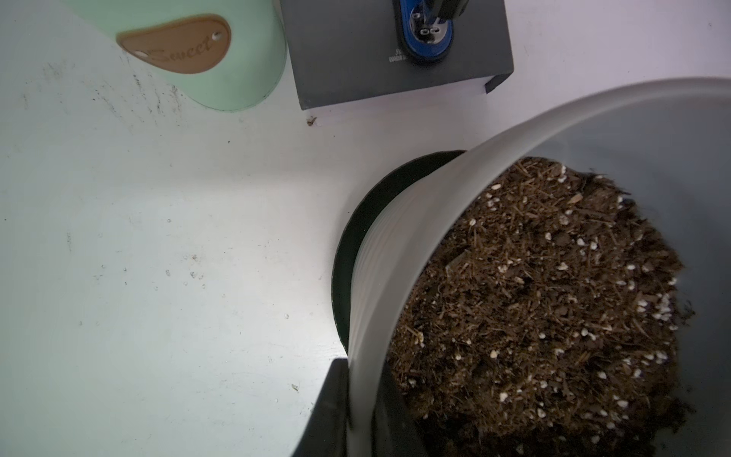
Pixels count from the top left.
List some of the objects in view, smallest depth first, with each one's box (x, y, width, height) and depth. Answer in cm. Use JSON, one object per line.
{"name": "brown potting soil", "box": [388, 158, 304, 299], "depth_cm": 15.0}
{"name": "mint green pot", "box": [63, 0, 223, 111], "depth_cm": 18.8}
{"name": "dark gray metal box", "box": [281, 0, 232, 110], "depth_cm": 19.1}

